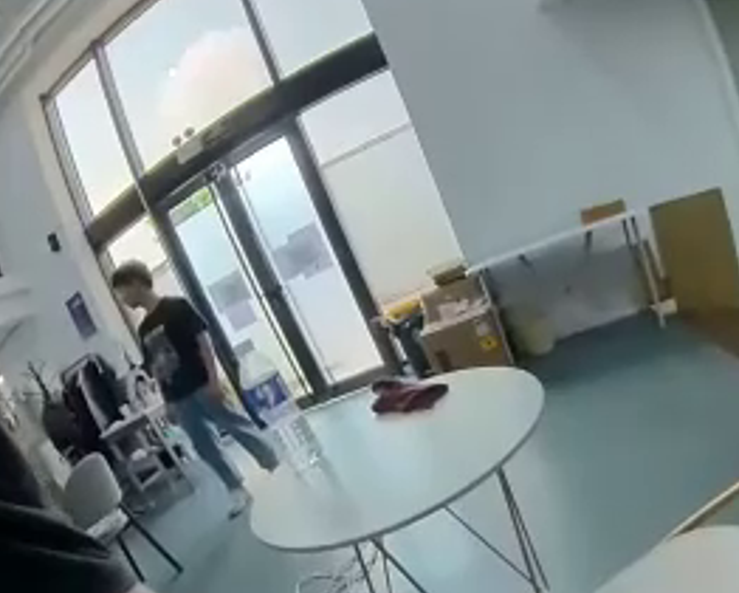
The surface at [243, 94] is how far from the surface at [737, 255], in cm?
426.1 cm.
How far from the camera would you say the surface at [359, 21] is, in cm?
343.4 cm.
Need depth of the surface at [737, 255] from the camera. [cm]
260.0 cm.
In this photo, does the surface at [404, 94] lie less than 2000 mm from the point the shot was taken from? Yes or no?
No.
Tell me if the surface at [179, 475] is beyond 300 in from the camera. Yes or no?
No.
